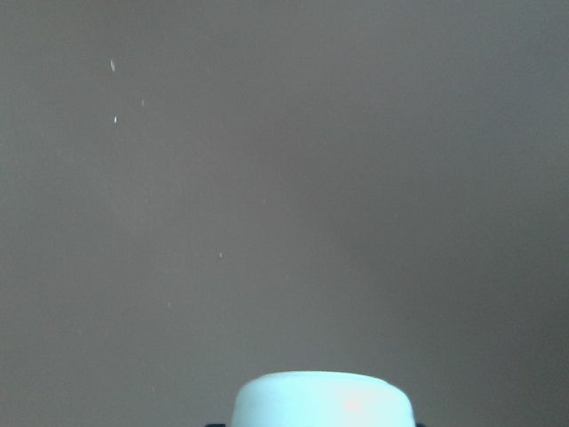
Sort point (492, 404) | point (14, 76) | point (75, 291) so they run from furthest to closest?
point (14, 76) → point (75, 291) → point (492, 404)

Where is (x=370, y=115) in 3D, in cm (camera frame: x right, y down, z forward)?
(7.6, -9.0, 36.9)

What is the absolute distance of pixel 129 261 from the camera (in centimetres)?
36.8

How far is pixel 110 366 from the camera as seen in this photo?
14.08 inches

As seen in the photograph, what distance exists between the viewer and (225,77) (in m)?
0.38

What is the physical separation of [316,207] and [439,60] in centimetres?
17.0

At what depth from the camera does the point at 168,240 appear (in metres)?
0.37

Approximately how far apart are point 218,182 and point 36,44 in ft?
0.73

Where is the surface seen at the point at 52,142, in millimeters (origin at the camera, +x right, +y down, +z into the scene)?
(-215, -68, 382)

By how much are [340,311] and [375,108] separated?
7.14 inches

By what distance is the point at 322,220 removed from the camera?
0.36 meters

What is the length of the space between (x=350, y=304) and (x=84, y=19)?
36.2cm

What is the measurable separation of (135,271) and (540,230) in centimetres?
35.0

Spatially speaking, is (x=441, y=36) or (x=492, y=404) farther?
(x=441, y=36)

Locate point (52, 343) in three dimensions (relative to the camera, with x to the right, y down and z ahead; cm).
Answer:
(-20.5, 11.3, 36.3)

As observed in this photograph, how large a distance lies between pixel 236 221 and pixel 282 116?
0.340ft

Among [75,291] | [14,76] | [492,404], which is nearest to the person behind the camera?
[492,404]

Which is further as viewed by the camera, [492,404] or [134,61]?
[134,61]

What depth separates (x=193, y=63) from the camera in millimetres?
382

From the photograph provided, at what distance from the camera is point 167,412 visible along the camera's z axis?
351 mm

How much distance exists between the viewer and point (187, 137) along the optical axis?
0.38m

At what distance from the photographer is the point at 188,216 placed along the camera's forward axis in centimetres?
37.0
